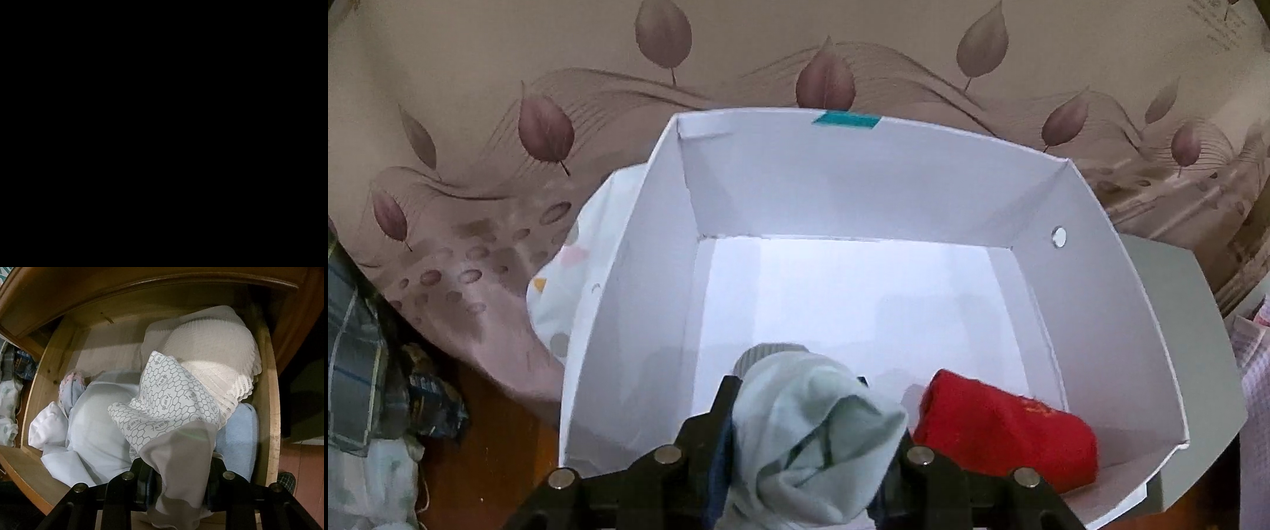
Input: What's the camera depth reading for pixel (83, 383)?
Output: 22.7 cm
Input: How far is the wooden drawer @ (271, 409) from where the picture was taken?
Output: 11.5 cm
Input: Tell me the distance from the viewpoint to pixel (274, 436).
Output: 10.7 cm
